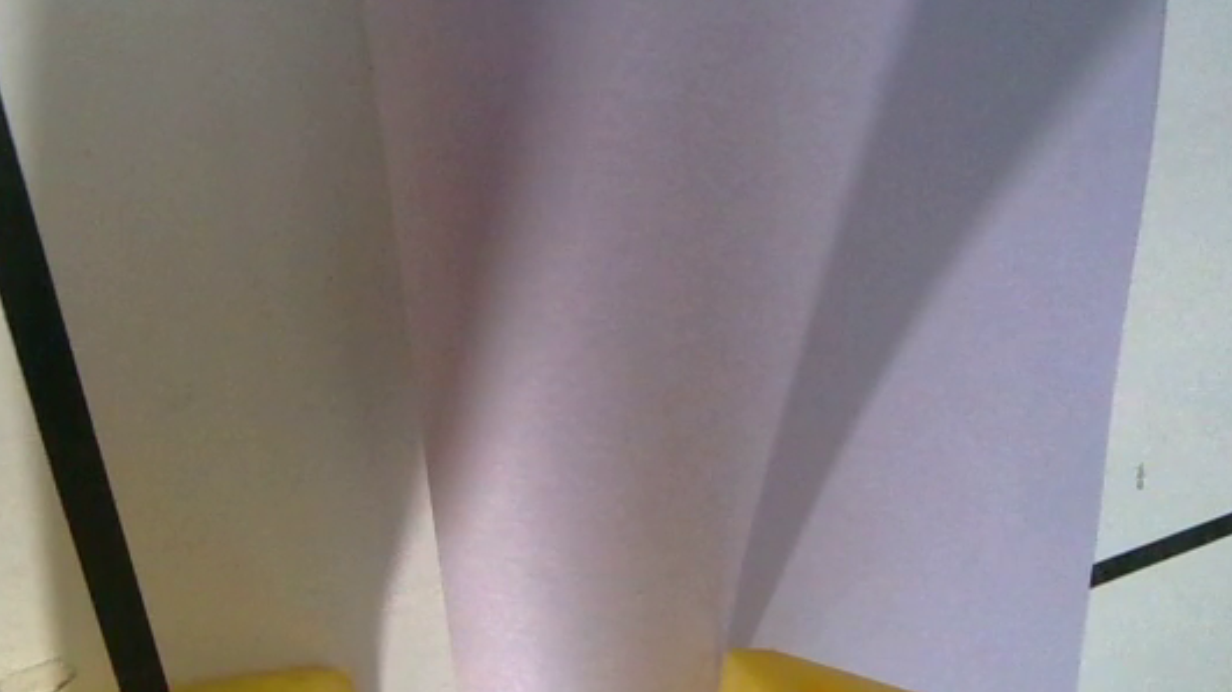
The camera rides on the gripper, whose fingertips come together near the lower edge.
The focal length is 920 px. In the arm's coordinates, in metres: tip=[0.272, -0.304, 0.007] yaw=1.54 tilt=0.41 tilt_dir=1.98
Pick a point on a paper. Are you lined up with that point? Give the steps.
Paper: at (649, 258)
Going straight down, the gripper lands at: (512, 681)
Error right in the picture ≈ 0.014 m
Error up in the picture ≈ 0.043 m
Picture right, in the arm's axes = (cos(yaw), sin(yaw)) = (cos(1.54), sin(1.54)) = (0.031, 1.000)
Picture up, in the arm's axes = (-sin(yaw), cos(yaw)) = (-1.000, 0.031)
Move = error right × picture right + error up × picture up = 0.014 × (0.031, 1.000) + 0.043 × (-1.000, 0.031) = (-0.043, 0.015) m
Target = tip + move = (0.272, -0.304) + (-0.043, 0.015) = (0.229, -0.289) m
Length of the move = √((-0.043)² + 0.015²) = 0.046 m
Lined up (within 0.02 m)? 0.046 ≥ 0.02, so no
